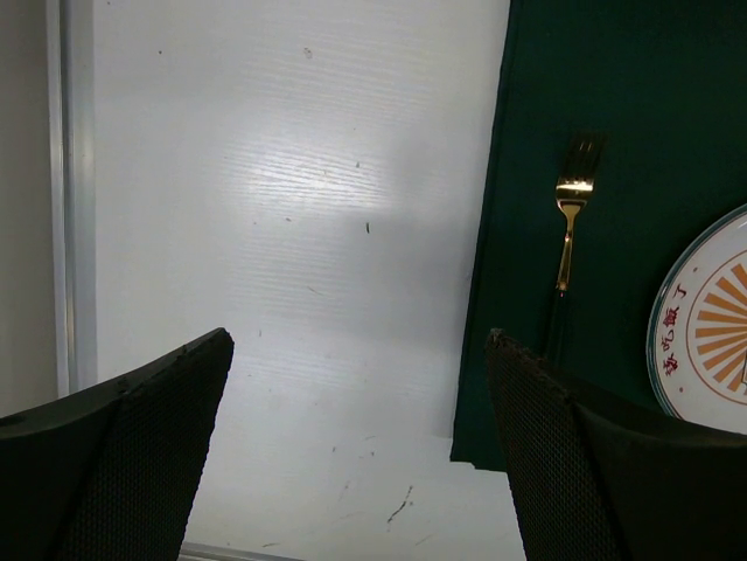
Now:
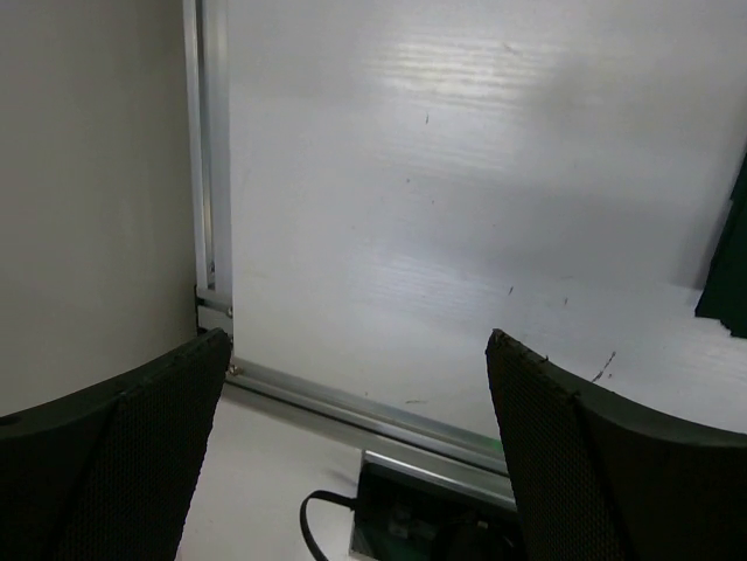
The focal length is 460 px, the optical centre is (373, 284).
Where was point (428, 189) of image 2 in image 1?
[266, 382]
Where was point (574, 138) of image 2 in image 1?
[362, 348]
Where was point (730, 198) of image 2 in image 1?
[458, 383]
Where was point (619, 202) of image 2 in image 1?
[395, 387]
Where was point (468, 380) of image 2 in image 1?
[310, 521]
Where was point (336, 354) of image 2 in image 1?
[200, 513]
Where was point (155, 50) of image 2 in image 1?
[26, 274]
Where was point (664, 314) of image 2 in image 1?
[436, 458]
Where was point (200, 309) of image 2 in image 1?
hidden
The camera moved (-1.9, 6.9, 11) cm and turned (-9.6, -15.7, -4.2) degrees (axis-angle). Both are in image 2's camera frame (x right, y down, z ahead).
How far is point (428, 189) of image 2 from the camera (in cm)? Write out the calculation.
Same point in image 1: (266, 382)
Lens distortion: small
With the camera's turn undone = (266, 382) rotated by (9.6, 15.7, 4.2) degrees = (391, 298)
Disparity in y = 298 - 189 = 109 px
Pixels from centre = 298 - 284 = 14 px
Depth = (focal length * move down - pixels from centre * move ahead) / disparity = (460 * 6.9 - 14 * 11) / 109 = (3174 - 154) / 109 = 3020 / 109 = 27.7 cm
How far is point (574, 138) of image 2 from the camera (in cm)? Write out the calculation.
Same point in image 1: (362, 348)
Lens distortion: small
With the camera's turn undone = (362, 348) rotated by (9.6, 15.7, 4.2) degrees = (488, 275)
Disparity in y = 275 - 138 = 137 px
Pixels from centre = 275 - 284 = -9 px
Depth = (focal length * move down - pixels from centre * move ahead) / disparity = (460 * 6.9 - (-9) * 11) / 137 = (3174 - (-99)) / 137 = 3273 / 137 = 23.9 cm
